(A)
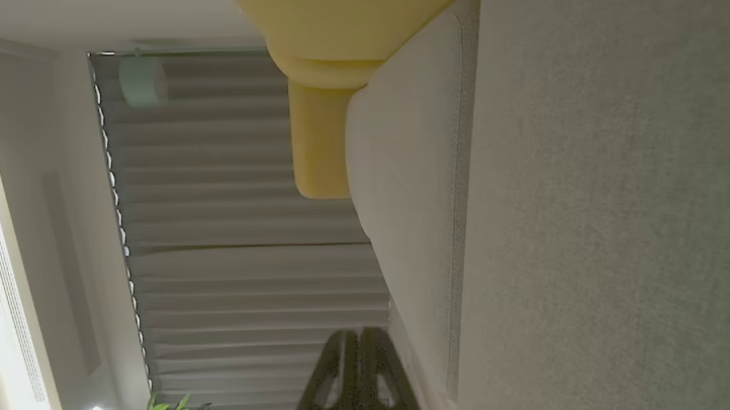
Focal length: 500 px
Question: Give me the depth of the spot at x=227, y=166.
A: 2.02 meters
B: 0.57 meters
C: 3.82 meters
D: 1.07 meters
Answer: C: 3.82 meters

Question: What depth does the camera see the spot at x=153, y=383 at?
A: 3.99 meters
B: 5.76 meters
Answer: A: 3.99 meters

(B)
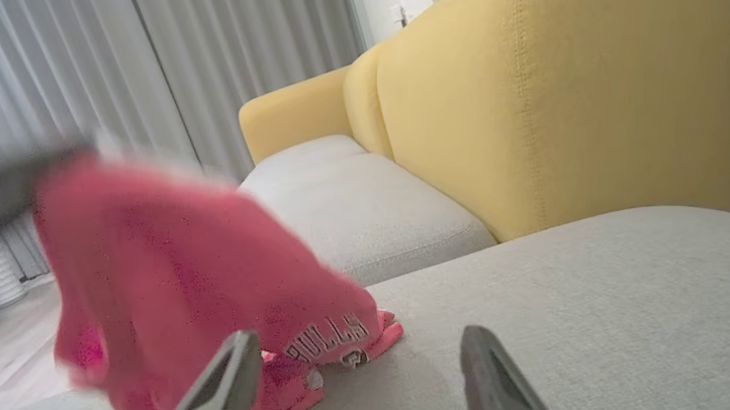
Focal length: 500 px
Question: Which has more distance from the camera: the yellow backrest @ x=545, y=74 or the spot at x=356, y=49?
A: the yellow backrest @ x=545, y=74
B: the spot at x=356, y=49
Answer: B: the spot at x=356, y=49

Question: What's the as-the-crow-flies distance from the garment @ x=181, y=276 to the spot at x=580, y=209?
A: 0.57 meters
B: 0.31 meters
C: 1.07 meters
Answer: A: 0.57 meters

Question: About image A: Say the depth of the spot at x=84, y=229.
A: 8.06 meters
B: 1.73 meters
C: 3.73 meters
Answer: C: 3.73 meters

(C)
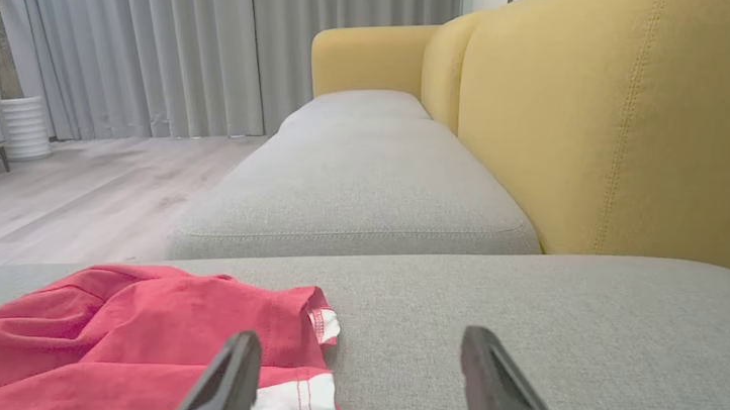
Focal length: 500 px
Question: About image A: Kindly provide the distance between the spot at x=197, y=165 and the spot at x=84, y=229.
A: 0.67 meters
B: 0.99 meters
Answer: B: 0.99 meters

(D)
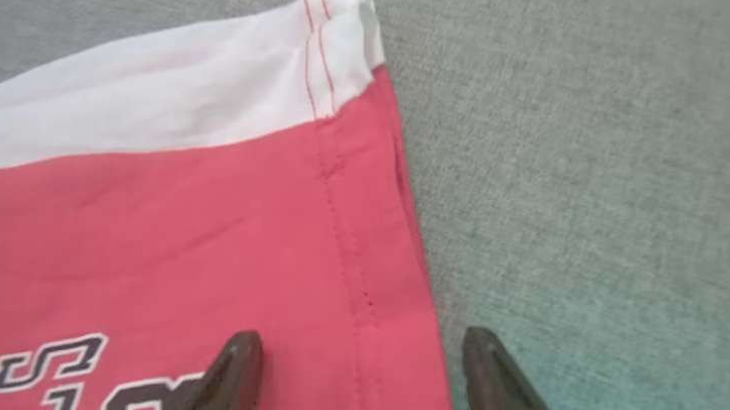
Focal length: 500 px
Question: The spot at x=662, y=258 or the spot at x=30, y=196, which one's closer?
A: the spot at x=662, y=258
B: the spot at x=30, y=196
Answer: A: the spot at x=662, y=258

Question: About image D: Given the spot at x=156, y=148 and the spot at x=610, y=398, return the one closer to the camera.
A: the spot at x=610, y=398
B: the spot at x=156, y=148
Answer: A: the spot at x=610, y=398

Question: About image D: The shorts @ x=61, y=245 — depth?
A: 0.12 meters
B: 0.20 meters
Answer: A: 0.12 meters

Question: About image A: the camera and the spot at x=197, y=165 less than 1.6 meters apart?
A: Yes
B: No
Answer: B: No

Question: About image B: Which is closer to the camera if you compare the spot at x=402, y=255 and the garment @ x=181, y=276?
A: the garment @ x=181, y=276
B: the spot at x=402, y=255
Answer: A: the garment @ x=181, y=276

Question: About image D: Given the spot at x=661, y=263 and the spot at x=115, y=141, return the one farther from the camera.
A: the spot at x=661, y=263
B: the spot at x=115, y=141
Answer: B: the spot at x=115, y=141

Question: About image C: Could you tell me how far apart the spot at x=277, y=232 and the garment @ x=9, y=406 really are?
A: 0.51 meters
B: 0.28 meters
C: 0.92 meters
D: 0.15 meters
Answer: A: 0.51 meters

